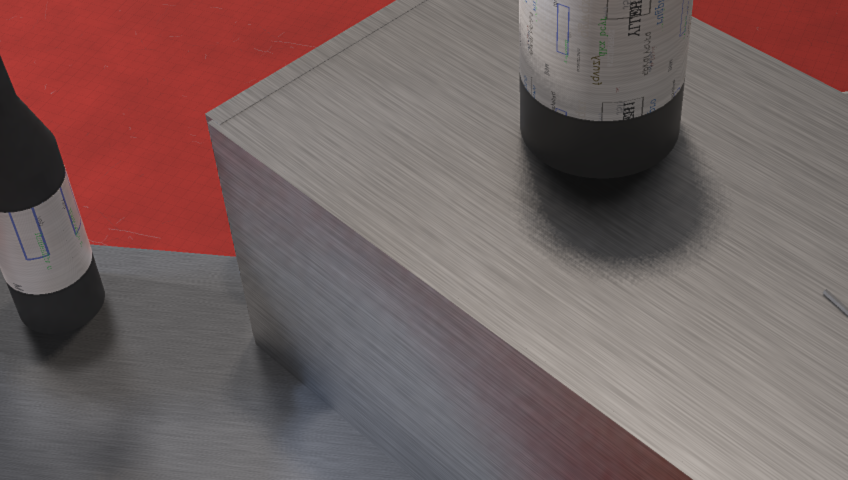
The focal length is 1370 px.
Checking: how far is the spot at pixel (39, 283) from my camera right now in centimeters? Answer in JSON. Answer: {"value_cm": 89.9}
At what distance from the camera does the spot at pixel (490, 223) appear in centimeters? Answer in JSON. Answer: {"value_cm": 71.1}
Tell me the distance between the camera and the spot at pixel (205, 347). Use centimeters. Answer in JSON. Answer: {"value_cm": 91.9}
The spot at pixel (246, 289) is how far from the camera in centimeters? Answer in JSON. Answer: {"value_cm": 87.6}
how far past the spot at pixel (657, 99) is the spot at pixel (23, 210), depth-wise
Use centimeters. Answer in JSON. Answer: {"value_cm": 15.2}
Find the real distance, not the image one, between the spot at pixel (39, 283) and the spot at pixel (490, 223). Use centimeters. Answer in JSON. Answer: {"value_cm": 34.4}
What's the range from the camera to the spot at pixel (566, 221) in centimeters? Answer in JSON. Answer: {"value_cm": 70.9}
